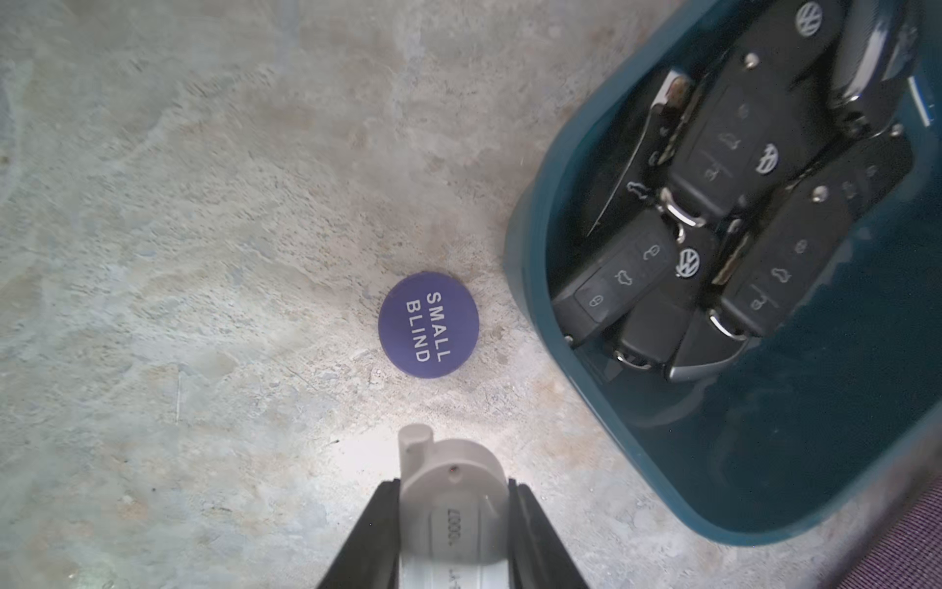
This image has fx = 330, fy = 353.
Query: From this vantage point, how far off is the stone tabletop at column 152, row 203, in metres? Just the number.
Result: 0.132
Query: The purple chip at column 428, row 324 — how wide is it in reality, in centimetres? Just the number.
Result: 4.6
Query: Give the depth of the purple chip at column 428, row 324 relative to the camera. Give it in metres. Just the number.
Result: 0.151
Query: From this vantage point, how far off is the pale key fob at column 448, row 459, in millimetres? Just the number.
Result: 82
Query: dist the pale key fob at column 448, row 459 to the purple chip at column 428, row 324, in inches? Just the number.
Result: 3.0
